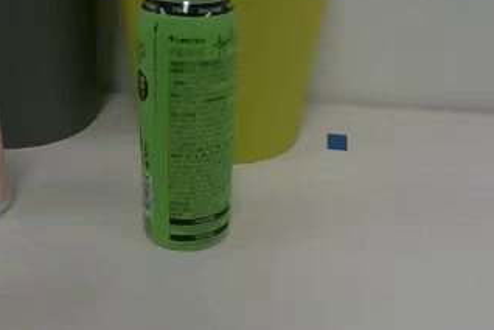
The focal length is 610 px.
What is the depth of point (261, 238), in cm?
44.7
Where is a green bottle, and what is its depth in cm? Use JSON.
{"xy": [185, 36], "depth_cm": 35.3}
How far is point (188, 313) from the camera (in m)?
0.376
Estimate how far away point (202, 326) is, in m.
0.366
